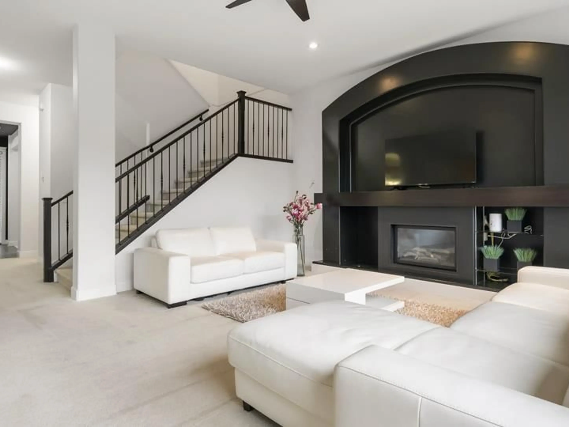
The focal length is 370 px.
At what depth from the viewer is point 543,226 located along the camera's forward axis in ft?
12.5

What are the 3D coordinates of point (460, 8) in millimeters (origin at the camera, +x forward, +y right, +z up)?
(3586, 1648, 1929)

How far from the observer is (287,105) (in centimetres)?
685

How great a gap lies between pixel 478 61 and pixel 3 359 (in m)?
4.89

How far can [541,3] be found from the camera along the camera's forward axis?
356 centimetres

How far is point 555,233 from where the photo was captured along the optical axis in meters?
3.68

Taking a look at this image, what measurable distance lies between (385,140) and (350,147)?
0.65 metres

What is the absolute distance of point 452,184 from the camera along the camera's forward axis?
4.32 m

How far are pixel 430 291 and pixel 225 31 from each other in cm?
357

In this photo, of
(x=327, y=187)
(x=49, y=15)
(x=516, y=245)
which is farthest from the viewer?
(x=327, y=187)

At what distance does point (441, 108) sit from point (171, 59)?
3365 millimetres

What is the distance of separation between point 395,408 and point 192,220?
4215mm

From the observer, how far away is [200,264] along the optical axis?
370 cm

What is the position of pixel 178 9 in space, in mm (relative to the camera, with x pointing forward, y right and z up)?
(3419, -999, 1907)

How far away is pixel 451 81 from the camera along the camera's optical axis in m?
4.39

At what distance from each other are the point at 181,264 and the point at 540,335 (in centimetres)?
279

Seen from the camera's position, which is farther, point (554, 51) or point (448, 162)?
point (448, 162)

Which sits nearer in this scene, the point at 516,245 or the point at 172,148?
the point at 516,245

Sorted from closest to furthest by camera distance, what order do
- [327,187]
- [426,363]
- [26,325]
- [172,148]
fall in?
[426,363], [26,325], [327,187], [172,148]

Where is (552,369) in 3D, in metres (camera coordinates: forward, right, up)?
(1.34, 0.92, -0.54)

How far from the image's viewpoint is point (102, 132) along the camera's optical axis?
378 cm

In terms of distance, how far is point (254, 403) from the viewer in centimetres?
166

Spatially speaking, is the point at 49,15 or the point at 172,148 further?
the point at 172,148
